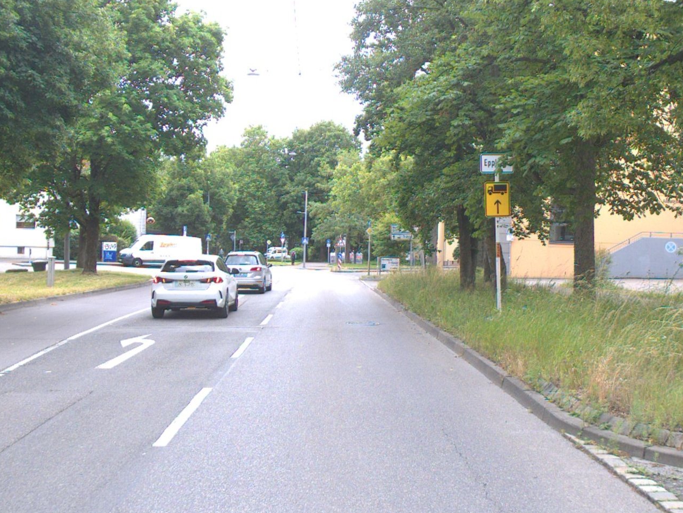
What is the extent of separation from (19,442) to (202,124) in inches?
1370

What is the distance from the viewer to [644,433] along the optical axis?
6951mm

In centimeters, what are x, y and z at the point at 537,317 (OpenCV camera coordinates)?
(263, 77, 1159)

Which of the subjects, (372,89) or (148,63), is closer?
(372,89)

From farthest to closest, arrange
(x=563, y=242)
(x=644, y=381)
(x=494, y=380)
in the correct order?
1. (x=563, y=242)
2. (x=494, y=380)
3. (x=644, y=381)

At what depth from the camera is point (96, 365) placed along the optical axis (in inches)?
486

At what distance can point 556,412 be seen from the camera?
8.17m

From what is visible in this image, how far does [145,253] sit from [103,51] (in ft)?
159

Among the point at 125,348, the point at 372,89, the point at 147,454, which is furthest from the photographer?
the point at 372,89

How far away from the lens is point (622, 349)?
8682 mm

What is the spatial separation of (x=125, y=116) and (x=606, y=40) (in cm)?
2731

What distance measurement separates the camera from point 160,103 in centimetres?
3753

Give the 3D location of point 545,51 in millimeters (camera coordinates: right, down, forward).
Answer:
(3473, -3317, 14694)

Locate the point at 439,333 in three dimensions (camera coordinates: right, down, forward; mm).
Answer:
(1861, 1396, 16516)

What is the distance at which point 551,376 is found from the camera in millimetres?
9188

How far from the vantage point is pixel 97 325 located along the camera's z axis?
61.0 feet

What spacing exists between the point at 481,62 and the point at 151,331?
27.1 ft

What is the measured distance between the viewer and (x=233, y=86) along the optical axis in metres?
42.4

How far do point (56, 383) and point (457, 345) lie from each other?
21.8 feet

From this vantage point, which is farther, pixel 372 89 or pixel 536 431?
pixel 372 89

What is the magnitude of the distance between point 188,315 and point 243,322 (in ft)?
9.66

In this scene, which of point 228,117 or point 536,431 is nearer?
point 536,431

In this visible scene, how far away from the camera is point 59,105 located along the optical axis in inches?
847
